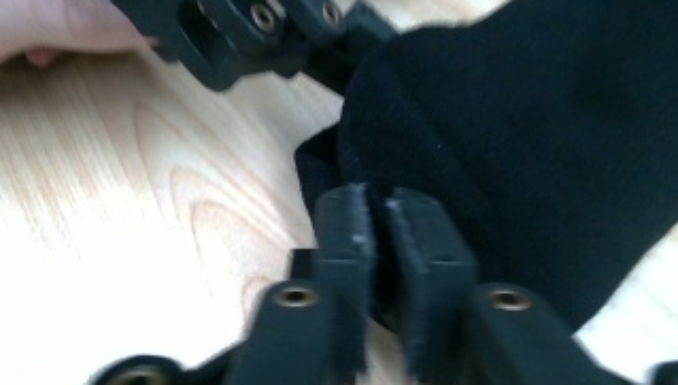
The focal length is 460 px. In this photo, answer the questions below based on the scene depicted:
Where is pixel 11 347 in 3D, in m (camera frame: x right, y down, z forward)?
(-0.086, 0.041, 0.119)

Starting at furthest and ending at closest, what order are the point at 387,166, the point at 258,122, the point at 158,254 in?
the point at 258,122
the point at 158,254
the point at 387,166

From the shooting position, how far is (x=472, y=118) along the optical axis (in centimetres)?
11.9

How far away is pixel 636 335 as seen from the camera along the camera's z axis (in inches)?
4.53

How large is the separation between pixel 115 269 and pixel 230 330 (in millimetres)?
39

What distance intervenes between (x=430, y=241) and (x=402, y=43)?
5.4cm

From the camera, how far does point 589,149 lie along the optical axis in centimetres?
11.9

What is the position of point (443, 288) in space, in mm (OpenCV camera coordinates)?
(16, 15, 71)

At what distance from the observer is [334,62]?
103mm

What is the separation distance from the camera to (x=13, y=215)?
138 mm

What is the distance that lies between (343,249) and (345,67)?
0.05 meters

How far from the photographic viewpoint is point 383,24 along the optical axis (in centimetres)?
10.4

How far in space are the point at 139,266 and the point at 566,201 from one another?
113mm

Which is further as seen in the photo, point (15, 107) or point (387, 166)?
point (15, 107)

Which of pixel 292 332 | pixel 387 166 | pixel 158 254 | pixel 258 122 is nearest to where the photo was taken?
pixel 292 332

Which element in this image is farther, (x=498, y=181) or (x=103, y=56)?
(x=103, y=56)

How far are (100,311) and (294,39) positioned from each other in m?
0.09

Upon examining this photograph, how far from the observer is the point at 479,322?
6.5 centimetres

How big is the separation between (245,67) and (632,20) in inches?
5.20

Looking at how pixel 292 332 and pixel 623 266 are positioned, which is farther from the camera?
pixel 623 266

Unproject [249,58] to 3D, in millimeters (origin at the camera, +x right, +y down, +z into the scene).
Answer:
(-19, -28, 99)

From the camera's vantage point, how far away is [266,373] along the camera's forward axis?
0.05m

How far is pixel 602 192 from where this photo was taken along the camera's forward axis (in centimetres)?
11.1
